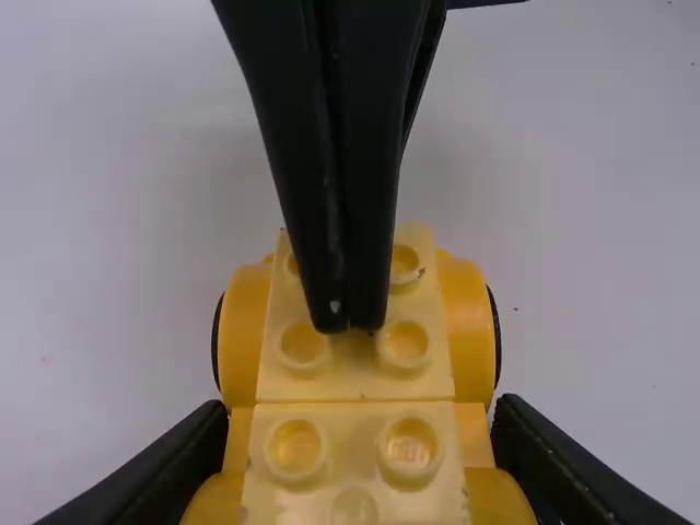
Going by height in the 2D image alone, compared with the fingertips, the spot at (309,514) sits lower.
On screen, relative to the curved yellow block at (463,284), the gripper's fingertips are lower.
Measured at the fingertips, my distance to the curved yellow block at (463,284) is 0.038 m.
